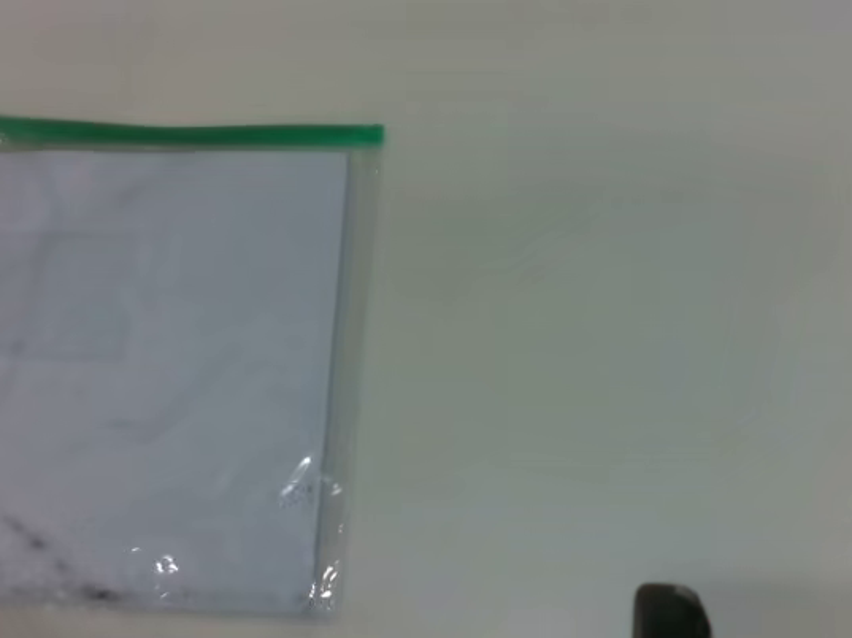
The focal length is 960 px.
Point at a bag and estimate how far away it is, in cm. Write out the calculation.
Pixel: (175, 365)
Edges: (181, 611), (192, 128)
Size in pixels = √((192 - 181)² + (611 - 128)²) = 483 px
True size ≈ 23.9 cm
Depth = focal length · true size / size in pixels = 960 · 23.9 / 483 = 47.5 cm
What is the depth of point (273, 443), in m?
0.44
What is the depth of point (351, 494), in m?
0.43
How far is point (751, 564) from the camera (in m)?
0.41
